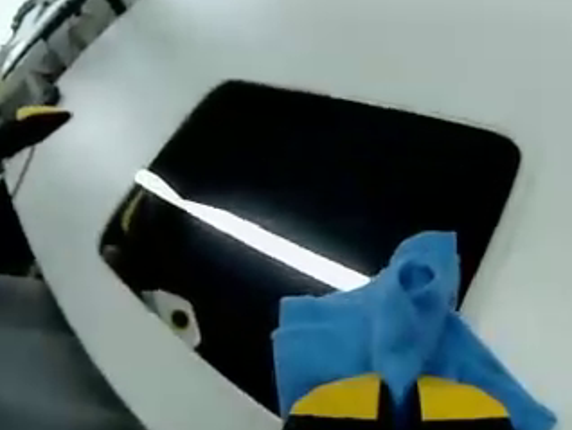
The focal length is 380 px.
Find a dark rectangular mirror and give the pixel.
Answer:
[324,198]

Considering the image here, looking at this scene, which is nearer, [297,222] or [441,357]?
[441,357]

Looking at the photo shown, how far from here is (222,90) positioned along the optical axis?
27.8 cm

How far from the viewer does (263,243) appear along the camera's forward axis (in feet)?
0.608

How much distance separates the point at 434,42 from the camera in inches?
8.61

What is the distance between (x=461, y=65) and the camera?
0.649 ft

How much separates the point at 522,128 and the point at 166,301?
20.6 centimetres

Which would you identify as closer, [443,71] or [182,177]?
[443,71]

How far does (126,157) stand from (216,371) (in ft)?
0.684

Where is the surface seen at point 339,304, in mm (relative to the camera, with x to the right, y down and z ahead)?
(19, 34, 139)

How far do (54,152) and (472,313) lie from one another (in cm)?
47.0

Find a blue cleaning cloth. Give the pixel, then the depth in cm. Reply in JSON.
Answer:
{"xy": [396, 326], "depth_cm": 11.1}

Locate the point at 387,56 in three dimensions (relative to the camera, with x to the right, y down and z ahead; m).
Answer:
(0.063, -0.105, 0.228)

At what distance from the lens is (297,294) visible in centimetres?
16.3

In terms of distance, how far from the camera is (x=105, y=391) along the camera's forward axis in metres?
0.189

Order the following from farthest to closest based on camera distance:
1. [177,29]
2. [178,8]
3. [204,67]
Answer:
[178,8] → [177,29] → [204,67]

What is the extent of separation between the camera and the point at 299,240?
0.176 metres

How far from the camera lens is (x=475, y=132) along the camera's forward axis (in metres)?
0.164

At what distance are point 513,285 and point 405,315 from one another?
0.054 meters
